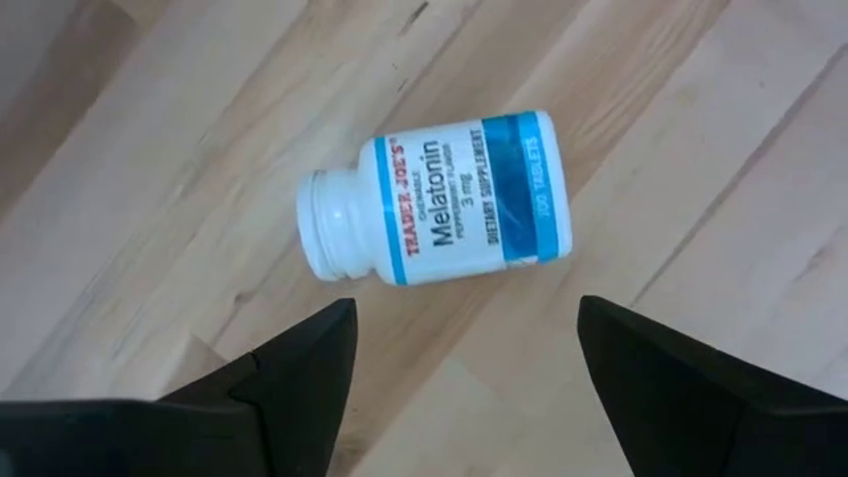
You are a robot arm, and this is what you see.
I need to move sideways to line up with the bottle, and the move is 0.5 centimeters to the left.
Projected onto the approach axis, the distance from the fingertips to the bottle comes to 3.0 centimeters.
